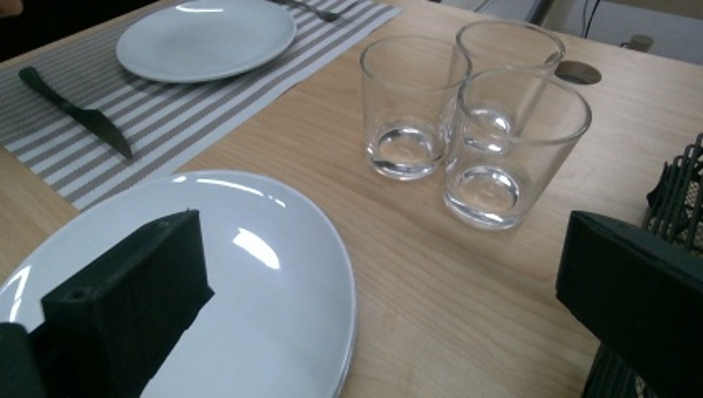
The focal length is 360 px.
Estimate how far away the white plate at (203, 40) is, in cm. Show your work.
Physical span ≈ 19.7 cm
Edge pixels: (116, 53), (295, 27)
Apparent span = √((295 − 116)² + (53 − 27)²) = 181 px
Depth = focal length × physical span ÷ apparent span = 360 × 19.7 ÷ 181 = 39.2 cm
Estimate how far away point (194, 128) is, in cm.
33.0
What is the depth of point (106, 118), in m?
0.33
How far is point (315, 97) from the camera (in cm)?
36.0
